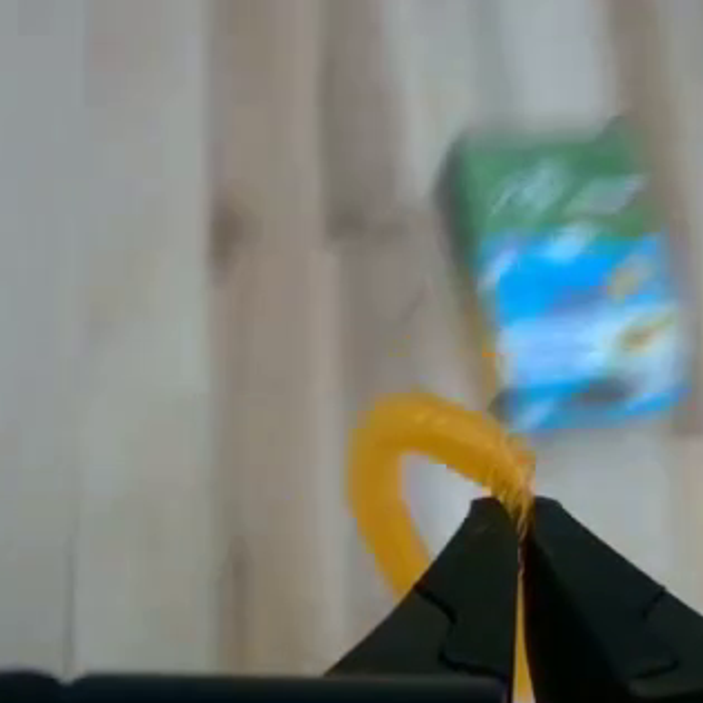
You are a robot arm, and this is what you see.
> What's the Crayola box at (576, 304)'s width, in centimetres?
8.0 centimetres
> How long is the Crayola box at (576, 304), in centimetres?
11.5 centimetres
